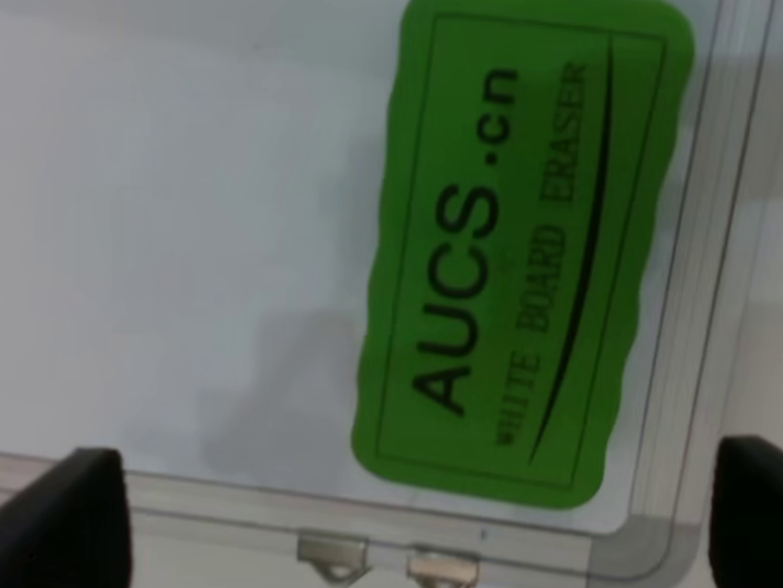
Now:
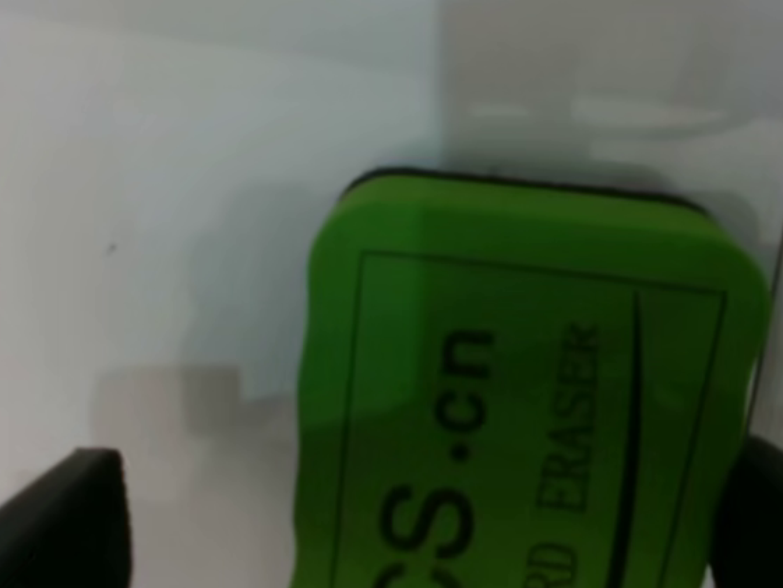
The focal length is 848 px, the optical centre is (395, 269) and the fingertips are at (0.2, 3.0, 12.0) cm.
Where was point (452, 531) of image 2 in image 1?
[484, 218]
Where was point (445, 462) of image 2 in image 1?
[481, 166]
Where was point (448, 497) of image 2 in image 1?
[482, 193]
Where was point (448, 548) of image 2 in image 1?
[480, 230]
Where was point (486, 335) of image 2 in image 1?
[513, 72]
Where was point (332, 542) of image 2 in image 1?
[404, 228]
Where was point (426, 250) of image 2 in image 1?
[478, 11]
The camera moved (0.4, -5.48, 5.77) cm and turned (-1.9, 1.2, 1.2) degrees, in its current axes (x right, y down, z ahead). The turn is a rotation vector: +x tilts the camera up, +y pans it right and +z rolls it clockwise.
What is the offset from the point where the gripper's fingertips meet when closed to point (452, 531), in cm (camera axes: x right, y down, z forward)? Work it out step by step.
In image 1: (484, 218)
Lens distortion: small
With the camera's turn undone = (484, 218) rotated by (1.9, -1.2, -1.2) degrees = (465, 188)
Disparity in y = 188 - 531 = -343 px
Pixels from centre = 188 - 269 = -81 px
Depth = (focal length * move down - pixels from centre * move ahead) / disparity = (848 * (-5.48) - (-81) * 5.77) / (-343) = (-4647.04 - (-467.37)) / (-343) = -4179.67 / (-343) = 12.2 cm
Right of the camera = (x - centre x) * depth / focal length = (452 - 395) * 12.2 / 848 = 0.8 cm
Down from the camera = (y - centre y) * depth / focal length = (531 - 269) * 12.2 / 848 = 3.8 cm
Offset = (right, down, depth) - fingertips = (0.8, 3.8, 12.2) - (0.2, 3.0, 12.0) = (0.6, 0.8, 0.2) cm
If I closed now, would that point be between the fingertips? yes
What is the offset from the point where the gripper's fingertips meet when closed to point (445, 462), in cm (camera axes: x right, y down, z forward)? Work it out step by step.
In image 1: (481, 166)
Lens distortion: small
With the camera's turn undone = (481, 166) rotated by (1.9, -1.2, -1.2) degrees = (461, 136)
Disparity in y = 136 - 462 = -326 px
Pixels from centre = 136 - 269 = -133 px
Depth = (focal length * move down - pixels from centre * move ahead) / disparity = (848 * (-5.48) - (-133) * 5.77) / (-326) = (-4647.04 - (-767.41)) / (-326) = -3879.63 / (-326) = 11.9 cm
Right of the camera = (x - centre x) * depth / focal length = (445 - 395) * 11.9 / 848 = 0.7 cm
Down from the camera = (y - centre y) * depth / focal length = (462 - 269) * 11.9 / 848 = 2.7 cm
Offset = (right, down, depth) - fingertips = (0.7, 2.7, 11.9) - (0.2, 3.0, 12.0) = (0.5, -0.3, -0.1) cm
If I closed now, would that point be between the fingertips? yes
